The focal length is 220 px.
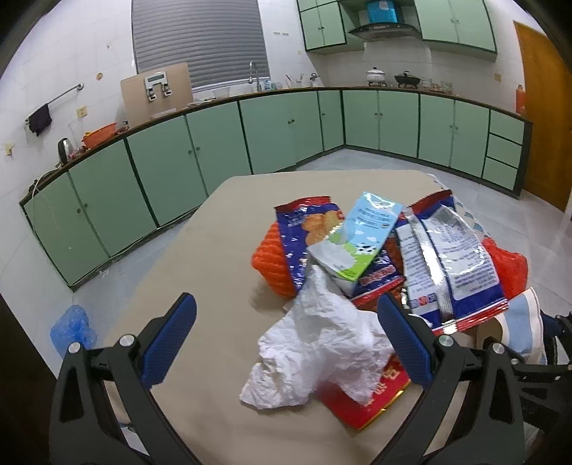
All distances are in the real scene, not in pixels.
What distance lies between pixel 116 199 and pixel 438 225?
156.7cm

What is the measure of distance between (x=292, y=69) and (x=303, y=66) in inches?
8.28

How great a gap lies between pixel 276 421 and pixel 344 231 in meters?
0.186

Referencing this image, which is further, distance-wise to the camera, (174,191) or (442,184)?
(174,191)

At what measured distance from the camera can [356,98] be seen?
2.038m

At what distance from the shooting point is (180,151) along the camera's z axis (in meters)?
1.305

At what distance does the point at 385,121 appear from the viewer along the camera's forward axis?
1953 millimetres

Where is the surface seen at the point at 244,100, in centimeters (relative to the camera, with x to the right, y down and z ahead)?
(-33.9, -104.2, 145.3)

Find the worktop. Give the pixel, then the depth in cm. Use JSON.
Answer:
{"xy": [214, 250], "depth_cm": 33.8}

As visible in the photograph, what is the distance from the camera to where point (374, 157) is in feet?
7.206

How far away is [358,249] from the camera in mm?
185

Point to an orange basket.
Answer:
(100, 134)

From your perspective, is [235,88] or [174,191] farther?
[235,88]

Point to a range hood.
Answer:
[384,28]

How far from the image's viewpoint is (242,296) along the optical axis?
0.257m

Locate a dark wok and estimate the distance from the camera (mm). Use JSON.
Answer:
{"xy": [405, 78], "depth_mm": 1631}

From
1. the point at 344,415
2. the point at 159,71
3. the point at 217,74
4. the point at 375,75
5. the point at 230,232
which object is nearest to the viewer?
the point at 344,415

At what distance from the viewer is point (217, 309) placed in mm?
244

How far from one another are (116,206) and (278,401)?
4.950 ft

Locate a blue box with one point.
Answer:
[381, 10]

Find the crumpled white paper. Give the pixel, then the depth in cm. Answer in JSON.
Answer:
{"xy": [321, 343], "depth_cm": 13.7}

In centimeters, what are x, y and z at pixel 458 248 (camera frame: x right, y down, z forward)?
(14.3, 1.1, 14.3)

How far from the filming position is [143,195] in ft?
4.028
